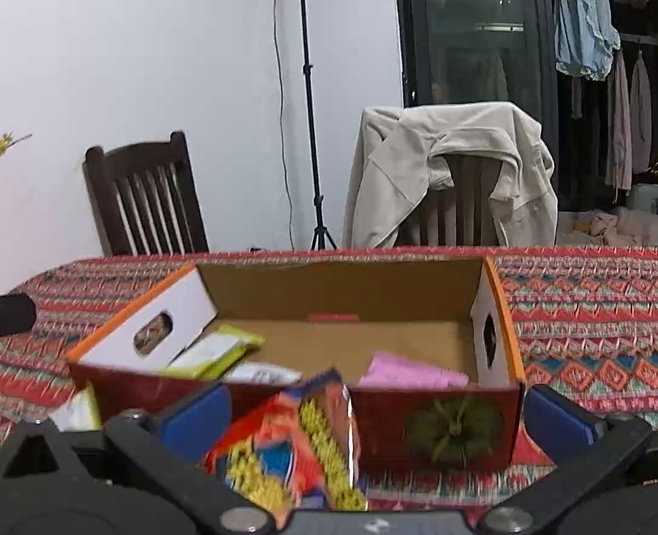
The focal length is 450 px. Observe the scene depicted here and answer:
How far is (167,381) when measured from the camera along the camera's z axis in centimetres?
27.5

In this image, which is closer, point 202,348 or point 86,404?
point 86,404

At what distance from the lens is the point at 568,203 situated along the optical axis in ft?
9.754

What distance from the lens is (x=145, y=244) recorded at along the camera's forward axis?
3.545 feet

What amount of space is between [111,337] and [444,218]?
1.023m

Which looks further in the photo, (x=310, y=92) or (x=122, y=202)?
(x=310, y=92)

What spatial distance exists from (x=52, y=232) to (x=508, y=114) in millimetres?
1136

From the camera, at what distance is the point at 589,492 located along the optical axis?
0.057 meters

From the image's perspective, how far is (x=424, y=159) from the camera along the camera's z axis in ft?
3.821

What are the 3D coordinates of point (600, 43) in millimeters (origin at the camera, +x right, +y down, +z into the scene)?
(1465, -1273, 1947)

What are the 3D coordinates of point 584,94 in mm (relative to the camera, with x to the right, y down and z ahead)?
(1791, -1262, 2673)

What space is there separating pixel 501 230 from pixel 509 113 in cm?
32.0

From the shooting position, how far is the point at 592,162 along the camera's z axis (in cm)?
283.8

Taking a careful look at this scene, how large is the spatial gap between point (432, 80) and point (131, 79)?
52.78 inches

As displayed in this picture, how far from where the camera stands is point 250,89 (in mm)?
1646

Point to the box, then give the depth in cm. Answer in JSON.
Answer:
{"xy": [439, 426], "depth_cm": 24.2}

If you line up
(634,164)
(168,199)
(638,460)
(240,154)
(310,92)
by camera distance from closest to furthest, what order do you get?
(638,460)
(168,199)
(240,154)
(310,92)
(634,164)

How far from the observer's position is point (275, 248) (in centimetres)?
189.2

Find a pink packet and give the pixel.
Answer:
(409, 377)
